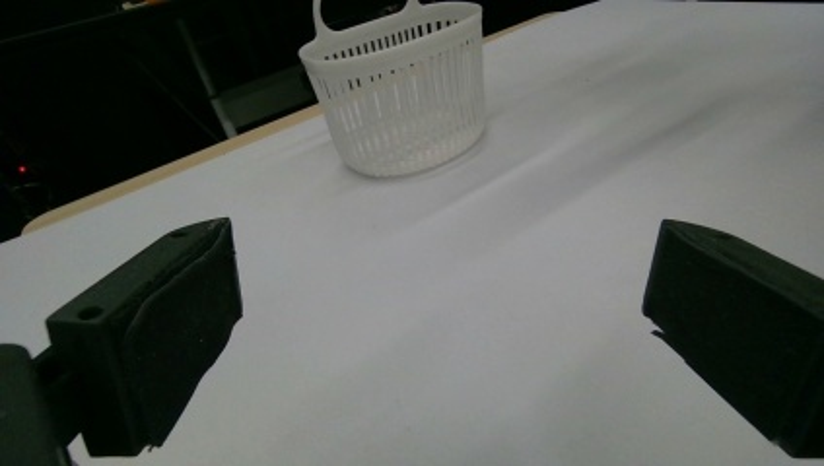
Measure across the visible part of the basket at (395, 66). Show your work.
Real span ≈ 12.5 cm
Edge pixels: (313, 88), (482, 88)
Apparent span = 482 - 313 = 169 px
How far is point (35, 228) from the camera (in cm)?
38.2
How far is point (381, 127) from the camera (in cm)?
30.1
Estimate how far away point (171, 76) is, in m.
1.499
